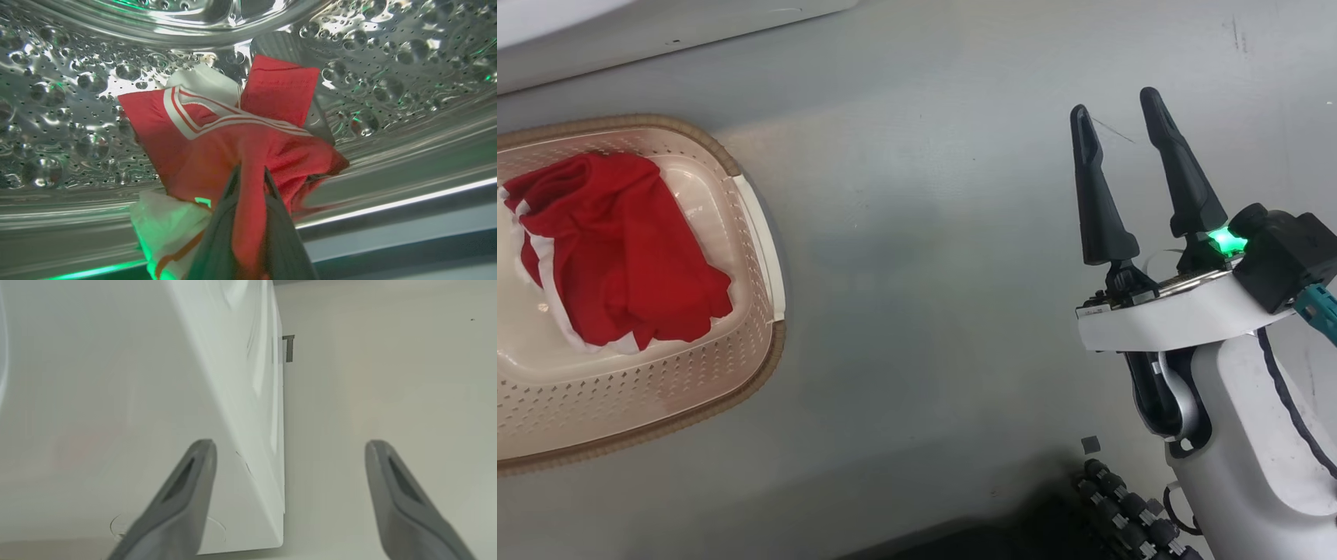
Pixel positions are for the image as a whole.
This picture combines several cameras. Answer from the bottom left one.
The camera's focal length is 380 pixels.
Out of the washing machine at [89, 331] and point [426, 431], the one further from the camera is point [426, 431].
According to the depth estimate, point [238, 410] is 29 centimetres from the camera.
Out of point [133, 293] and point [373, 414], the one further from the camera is point [373, 414].
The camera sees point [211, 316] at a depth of 25 centimetres.
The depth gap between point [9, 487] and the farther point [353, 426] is 22 centimetres.
